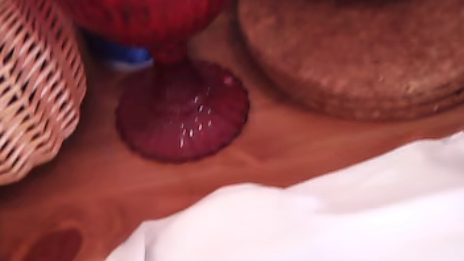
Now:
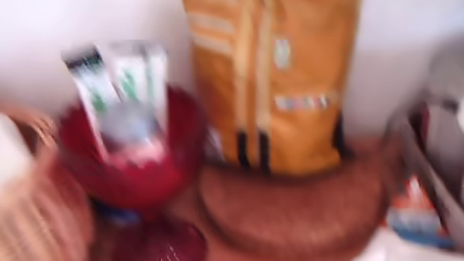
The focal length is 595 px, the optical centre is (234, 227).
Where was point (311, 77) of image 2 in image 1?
out of view
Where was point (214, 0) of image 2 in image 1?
out of view
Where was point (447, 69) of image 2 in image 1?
out of view
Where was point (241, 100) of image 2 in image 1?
out of view
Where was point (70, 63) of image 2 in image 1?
out of view
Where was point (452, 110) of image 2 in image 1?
out of view
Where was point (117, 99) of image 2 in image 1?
out of view
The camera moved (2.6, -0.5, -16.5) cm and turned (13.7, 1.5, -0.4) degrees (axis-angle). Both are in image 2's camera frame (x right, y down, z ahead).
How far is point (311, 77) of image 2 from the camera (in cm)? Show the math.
Same point in image 1: out of view, so can't triangulate
Depth ≈ 51.6 cm
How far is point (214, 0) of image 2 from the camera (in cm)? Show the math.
Same point in image 1: out of view, so can't triangulate
Depth ≈ 48.3 cm
